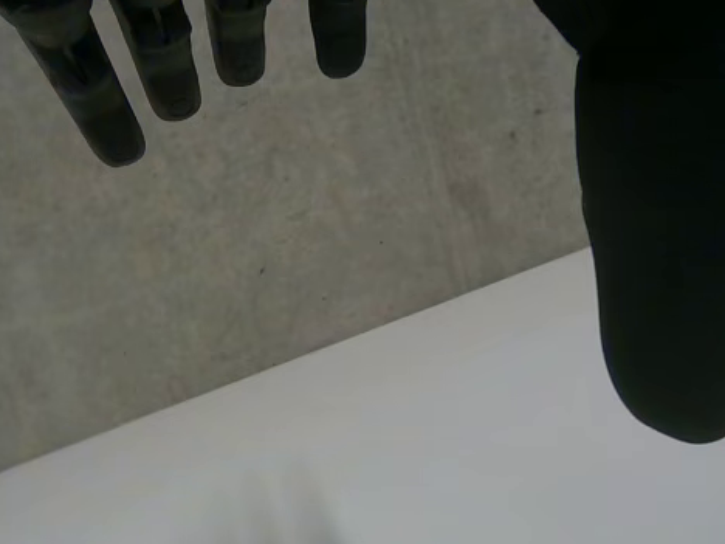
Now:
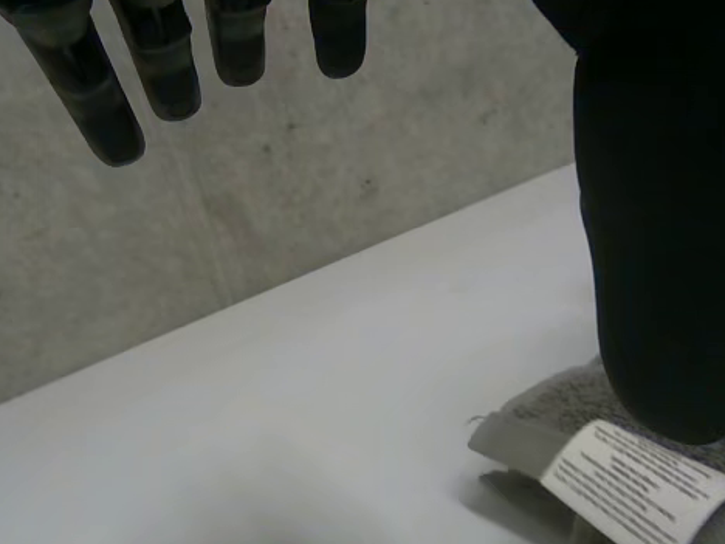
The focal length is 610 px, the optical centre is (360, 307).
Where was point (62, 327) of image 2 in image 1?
[314, 305]
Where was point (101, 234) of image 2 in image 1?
[354, 218]
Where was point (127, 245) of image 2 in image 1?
[376, 229]
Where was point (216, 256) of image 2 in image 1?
[455, 242]
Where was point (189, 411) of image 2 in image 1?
[458, 396]
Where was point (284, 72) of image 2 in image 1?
[535, 56]
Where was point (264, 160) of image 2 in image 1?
[509, 147]
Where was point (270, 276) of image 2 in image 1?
[505, 265]
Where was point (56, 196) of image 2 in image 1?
[319, 179]
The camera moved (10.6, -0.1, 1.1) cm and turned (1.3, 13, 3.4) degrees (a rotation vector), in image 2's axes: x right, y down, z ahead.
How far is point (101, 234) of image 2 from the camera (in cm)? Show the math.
Match in image 1: (354, 218)
Lens distortion: small
Corrected for the turn = (354, 218) rotated by (-1.3, -13, -3.4) degrees = (208, 234)
Parallax in x = 208 - 101 = 107 px
Pixels from centre = 208 - 360 = -152 px
Depth = (focal length * move right - pixels from centre * move ahead) / parallax = (610 * 10.6 - (-152) * 1.1) / 107 = (6466 - (-167.2)) / 107 = 6633.2 / 107 = 62.0 cm
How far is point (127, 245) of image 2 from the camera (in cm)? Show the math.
Match in image 1: (376, 229)
Lens distortion: small
Corrected for the turn = (376, 229) rotated by (-1.3, -13, -3.4) degrees = (232, 245)
Parallax in x = 232 - 127 = 105 px
Pixels from centre = 232 - 360 = -128 px
Depth = (focal length * move right - pixels from centre * move ahead) / parallax = (610 * 10.6 - (-128) * 1.1) / 105 = (6466 - (-140.8)) / 105 = 6606.8 / 105 = 62.9 cm
